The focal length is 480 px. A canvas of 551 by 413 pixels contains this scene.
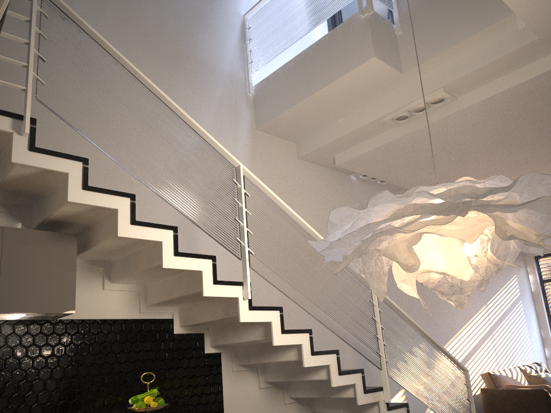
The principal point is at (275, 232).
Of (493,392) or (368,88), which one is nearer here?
(368,88)

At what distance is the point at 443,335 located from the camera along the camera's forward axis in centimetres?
676

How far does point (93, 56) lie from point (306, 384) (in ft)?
10.5

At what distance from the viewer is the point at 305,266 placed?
3770 mm

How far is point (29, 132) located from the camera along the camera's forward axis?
2609 millimetres

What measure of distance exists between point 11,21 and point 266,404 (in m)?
3.80

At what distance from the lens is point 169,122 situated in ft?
10.5

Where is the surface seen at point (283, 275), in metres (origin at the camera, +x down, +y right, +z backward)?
(0.32, 0.06, -3.58)

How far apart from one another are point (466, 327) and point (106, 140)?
20.5 ft

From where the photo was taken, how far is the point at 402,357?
4.35 m

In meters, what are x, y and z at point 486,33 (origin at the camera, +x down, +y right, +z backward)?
(-1.62, 1.71, -3.86)

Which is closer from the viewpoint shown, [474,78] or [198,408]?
[198,408]

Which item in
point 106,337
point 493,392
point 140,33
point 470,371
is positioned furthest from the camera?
point 470,371

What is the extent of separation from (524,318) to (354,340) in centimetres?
635

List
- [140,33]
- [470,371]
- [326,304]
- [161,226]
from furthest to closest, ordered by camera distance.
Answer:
[470,371], [140,33], [326,304], [161,226]

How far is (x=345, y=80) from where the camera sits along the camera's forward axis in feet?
14.4

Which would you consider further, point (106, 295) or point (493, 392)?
point (493, 392)

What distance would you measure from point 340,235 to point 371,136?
3.08 meters

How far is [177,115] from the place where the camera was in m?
3.27

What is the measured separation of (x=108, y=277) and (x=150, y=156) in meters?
1.12

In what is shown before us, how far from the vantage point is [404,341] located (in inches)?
174

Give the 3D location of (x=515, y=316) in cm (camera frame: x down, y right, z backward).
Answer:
(151, 433, -860)

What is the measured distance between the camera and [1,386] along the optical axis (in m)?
2.99
